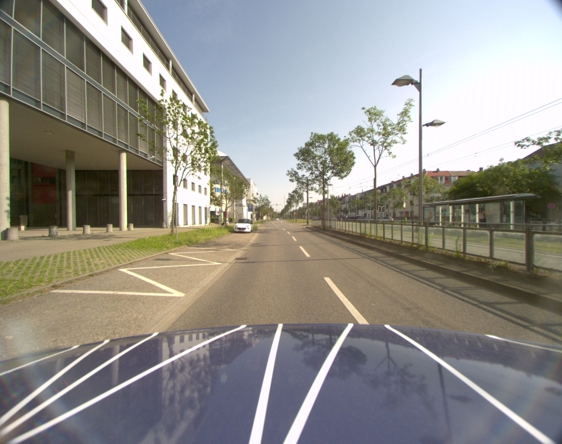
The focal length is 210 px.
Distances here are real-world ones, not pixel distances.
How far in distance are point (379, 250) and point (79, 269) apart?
10.6m

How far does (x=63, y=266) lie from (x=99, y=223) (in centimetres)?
2463

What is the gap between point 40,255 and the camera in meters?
7.39

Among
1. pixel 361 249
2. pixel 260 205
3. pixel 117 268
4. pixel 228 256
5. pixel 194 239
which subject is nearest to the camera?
pixel 117 268

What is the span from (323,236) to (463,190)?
37761 mm

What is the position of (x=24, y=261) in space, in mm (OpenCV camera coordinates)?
(-8040, 1238, 6520)

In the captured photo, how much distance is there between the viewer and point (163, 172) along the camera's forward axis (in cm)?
2361

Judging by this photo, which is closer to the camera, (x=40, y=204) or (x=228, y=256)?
(x=228, y=256)

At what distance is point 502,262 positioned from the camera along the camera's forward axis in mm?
5510

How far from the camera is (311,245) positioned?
12.3 metres

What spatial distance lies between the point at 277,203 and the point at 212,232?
4976 cm

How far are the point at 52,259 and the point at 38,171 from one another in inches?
1153

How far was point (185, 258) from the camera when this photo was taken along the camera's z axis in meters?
8.69

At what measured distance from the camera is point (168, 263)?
772 centimetres

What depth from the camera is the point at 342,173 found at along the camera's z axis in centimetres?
2198

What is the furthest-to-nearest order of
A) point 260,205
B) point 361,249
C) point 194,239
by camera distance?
point 260,205, point 194,239, point 361,249

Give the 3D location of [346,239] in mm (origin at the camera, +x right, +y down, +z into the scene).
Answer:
(4292, 1137, 13629)

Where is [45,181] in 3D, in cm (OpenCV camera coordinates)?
(-3002, -511, 2648)

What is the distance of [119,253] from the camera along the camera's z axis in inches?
337

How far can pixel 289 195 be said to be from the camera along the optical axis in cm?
6393

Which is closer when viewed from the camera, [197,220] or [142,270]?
[142,270]

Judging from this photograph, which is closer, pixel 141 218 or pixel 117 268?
pixel 117 268

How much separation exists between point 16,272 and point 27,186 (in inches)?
1246
